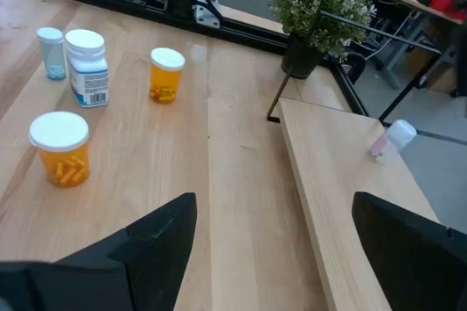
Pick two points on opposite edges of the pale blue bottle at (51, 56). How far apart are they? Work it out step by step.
True size ≈ 6.4 cm
Edges: (49, 27), (53, 79)
Apparent size = √((53 − 49)² + (79 − 27)²) = 52 px
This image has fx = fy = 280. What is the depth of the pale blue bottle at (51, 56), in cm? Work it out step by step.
Distance = focal length × true size ÷ apparent size = 280 × 6.4 ÷ 52 = 34.5 cm
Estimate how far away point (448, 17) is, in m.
2.290
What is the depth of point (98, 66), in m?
0.330
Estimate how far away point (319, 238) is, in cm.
29.2
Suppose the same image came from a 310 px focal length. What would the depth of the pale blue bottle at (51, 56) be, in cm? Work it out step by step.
Distance = focal length × true size ÷ apparent size = 310 × 6.4 ÷ 52 = 38.2 cm
